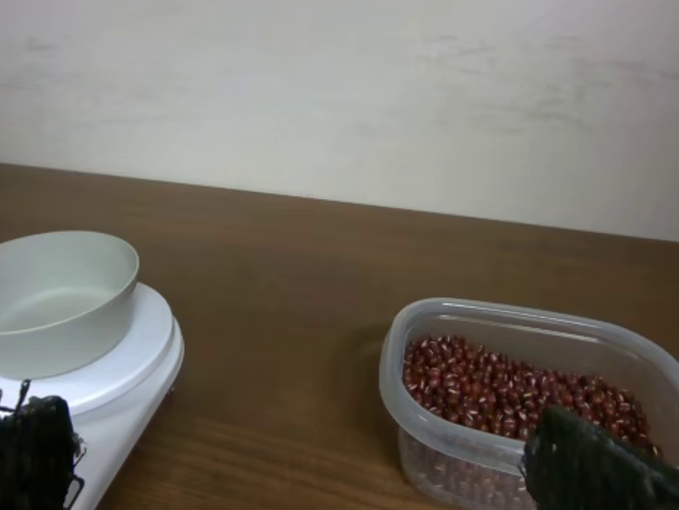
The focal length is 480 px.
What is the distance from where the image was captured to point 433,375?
278mm

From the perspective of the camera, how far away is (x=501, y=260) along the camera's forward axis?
0.523 meters

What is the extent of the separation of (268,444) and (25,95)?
640mm

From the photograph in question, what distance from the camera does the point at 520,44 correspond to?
20.38 inches

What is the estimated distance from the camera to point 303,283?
45.8 cm

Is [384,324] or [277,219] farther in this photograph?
[277,219]

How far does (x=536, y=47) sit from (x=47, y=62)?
61.8cm

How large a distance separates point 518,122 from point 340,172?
0.218m

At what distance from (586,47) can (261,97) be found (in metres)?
0.366

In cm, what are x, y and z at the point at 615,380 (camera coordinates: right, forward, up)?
(16.6, 29.8, -7.6)

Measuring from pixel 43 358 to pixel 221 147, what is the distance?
42.6 centimetres

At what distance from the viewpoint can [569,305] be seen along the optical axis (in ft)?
1.488

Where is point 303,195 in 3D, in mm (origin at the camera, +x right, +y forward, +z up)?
(-50, 644, 80)

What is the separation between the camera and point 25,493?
77 millimetres

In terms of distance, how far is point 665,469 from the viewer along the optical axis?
6.9cm

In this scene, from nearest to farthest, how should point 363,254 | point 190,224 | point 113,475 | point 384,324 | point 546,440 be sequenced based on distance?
point 546,440 < point 113,475 < point 384,324 < point 363,254 < point 190,224

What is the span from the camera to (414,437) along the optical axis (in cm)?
23.0

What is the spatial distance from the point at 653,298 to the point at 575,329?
0.230 m

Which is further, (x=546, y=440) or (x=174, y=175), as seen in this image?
(x=174, y=175)

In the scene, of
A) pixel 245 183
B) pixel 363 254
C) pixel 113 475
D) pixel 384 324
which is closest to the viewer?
pixel 113 475

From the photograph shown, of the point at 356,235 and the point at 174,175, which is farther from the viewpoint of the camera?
the point at 174,175

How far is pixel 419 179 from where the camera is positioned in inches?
23.85

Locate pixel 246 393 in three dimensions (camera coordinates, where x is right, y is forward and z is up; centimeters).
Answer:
(-6.5, 33.0, -9.7)
